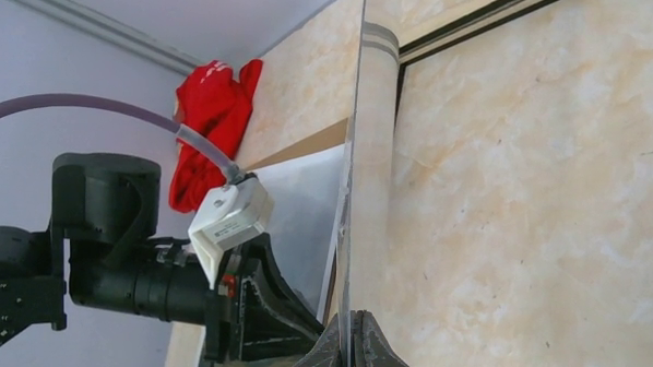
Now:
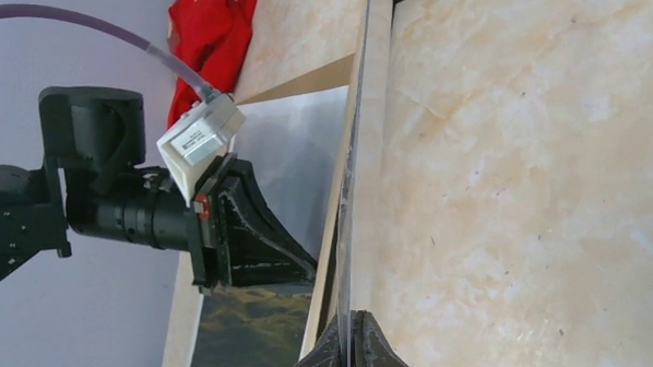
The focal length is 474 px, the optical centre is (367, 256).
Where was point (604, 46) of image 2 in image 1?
[564, 98]
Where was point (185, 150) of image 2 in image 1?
moved
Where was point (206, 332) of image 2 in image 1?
out of view
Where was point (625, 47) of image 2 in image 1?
[581, 97]
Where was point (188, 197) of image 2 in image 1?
moved
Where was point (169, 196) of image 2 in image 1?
moved
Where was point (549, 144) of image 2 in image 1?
[525, 181]
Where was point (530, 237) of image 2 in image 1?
[513, 262]
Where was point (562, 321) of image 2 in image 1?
[548, 334]
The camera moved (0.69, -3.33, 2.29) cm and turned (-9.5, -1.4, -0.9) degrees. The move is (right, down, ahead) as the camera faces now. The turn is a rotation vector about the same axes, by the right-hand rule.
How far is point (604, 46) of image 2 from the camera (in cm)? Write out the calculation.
In image 1: (564, 98)
Lens distortion: small
With the camera's turn undone = (564, 98) rotated by (9.5, 1.4, 0.9) degrees = (596, 6)
Disparity in y = 6 - 46 = -40 px
Pixels from centre = 6 - 256 = -250 px
Depth = (focal length * move down - pixels from centre * move ahead) / disparity = (474 * (-3.33) - (-250) * 2.29) / (-40) = (-1578.42 - (-572.5)) / (-40) = -1005.92 / (-40) = 25.1 cm
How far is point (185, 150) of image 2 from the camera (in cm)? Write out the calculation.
In image 1: it moved, so can't triangulate
Estimated depth ~ 32.6 cm
